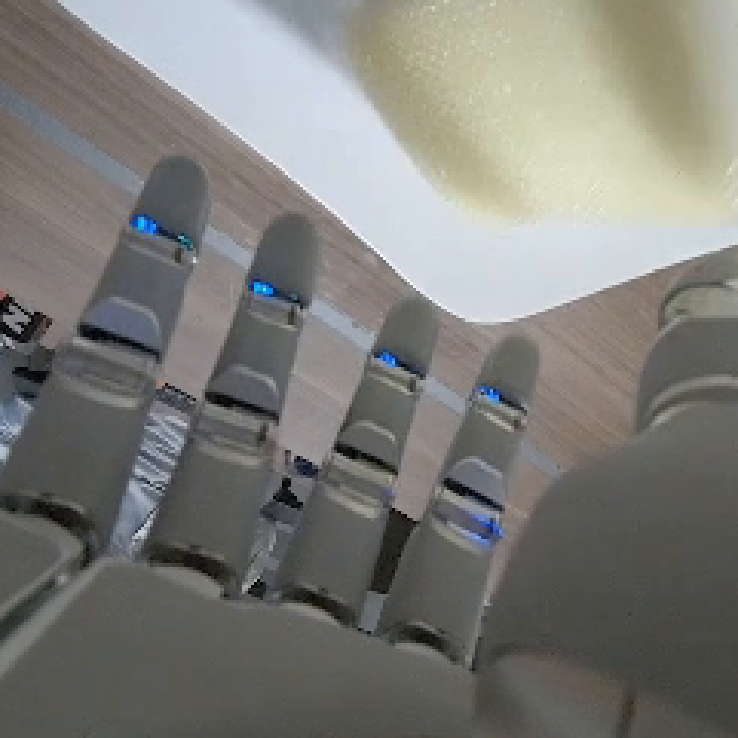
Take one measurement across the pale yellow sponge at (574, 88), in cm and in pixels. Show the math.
Actual size: about 9.3 cm
Edges: (415, 158), (737, 17)
Size in the image = sqrt((737 - 415)^2 + (158 - 17)^2) = 352 px
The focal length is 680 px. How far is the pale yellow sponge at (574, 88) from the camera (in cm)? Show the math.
Depth = focal length * actual size / size in the image = 680 * 9.3 / 352 = 18.0 cm
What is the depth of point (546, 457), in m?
0.432
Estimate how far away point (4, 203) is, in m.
0.366
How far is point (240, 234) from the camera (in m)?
0.317
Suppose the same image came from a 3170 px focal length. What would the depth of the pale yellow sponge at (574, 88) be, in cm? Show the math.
Depth = focal length * actual size / size in the image = 3170 * 9.3 / 352 = 83.8 cm
